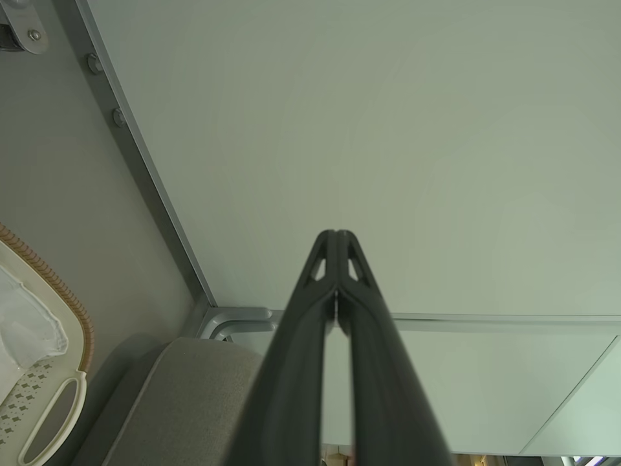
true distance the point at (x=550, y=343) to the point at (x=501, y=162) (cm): 63.8
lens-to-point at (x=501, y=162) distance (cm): 54.7
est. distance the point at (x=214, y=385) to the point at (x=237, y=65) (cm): 55.4
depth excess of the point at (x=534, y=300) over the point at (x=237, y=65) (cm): 25.0
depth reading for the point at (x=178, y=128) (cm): 60.0
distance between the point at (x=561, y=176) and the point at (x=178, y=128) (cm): 72.2
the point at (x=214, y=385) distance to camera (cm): 57.6
